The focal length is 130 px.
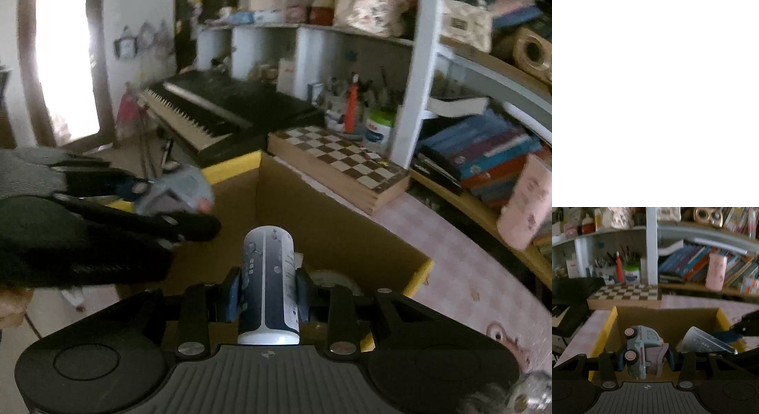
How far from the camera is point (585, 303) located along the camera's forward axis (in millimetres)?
462

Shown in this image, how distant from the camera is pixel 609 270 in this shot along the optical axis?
2.251 ft

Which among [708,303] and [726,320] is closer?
[726,320]

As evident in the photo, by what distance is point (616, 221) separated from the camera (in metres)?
0.41

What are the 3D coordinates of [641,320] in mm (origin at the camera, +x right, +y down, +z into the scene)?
(-31, 22, 285)

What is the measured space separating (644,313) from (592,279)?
45.9cm

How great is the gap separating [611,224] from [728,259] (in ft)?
1.80

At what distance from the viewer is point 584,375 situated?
0.07 m

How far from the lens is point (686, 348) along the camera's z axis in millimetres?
163

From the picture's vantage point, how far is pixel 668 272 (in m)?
0.62

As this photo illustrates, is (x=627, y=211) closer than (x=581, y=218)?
Yes

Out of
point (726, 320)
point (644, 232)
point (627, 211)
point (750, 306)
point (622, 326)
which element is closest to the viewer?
point (726, 320)

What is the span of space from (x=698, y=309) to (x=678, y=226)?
1.271 feet

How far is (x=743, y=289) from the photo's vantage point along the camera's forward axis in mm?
561

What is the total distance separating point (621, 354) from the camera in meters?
0.11

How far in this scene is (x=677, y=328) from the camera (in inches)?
11.51

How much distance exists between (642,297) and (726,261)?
41.3cm

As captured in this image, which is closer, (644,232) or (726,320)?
(726,320)

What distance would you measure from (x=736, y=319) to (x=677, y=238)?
1.762 ft

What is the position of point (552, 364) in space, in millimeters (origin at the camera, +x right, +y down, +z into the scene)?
(-783, 406, 707)

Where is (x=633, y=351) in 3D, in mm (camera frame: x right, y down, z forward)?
(-20, 38, 117)

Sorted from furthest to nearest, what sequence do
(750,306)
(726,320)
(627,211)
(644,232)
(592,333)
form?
(644,232) > (750,306) > (627,211) > (592,333) > (726,320)

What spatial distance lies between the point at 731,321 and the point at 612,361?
453 millimetres
